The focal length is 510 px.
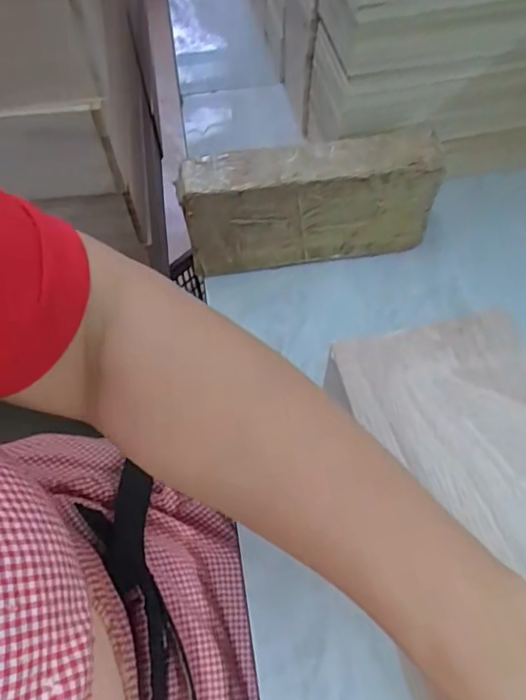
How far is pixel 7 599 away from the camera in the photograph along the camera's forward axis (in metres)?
0.16

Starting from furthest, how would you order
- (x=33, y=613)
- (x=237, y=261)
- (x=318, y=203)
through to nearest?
(x=237, y=261) > (x=318, y=203) > (x=33, y=613)

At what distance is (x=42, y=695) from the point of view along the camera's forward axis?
158 millimetres

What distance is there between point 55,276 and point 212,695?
11.86 inches

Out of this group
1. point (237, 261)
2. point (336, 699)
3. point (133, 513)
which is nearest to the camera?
point (336, 699)

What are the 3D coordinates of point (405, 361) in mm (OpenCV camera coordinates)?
(91, 7, 323)

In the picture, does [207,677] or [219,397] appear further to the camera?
[207,677]

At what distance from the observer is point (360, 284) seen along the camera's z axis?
0.46 m

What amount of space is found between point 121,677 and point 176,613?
9.5 cm

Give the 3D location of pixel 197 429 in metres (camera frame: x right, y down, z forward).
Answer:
(-0.027, 0.032, 0.205)

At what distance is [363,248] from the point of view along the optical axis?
468 mm

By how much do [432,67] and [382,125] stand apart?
0.06m

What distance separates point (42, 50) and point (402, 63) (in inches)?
10.90

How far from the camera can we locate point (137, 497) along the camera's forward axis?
0.38 metres

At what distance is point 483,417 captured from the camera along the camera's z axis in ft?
1.00

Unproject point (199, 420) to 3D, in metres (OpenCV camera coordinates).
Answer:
(-0.026, 0.029, 0.206)

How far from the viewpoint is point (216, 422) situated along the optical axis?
0.20 meters

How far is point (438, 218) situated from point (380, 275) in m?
0.09

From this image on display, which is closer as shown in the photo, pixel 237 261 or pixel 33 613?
pixel 33 613

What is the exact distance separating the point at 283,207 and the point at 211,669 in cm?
33.9

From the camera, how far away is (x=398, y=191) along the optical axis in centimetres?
40.8

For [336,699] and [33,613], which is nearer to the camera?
[33,613]

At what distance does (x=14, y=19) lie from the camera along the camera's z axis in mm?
348
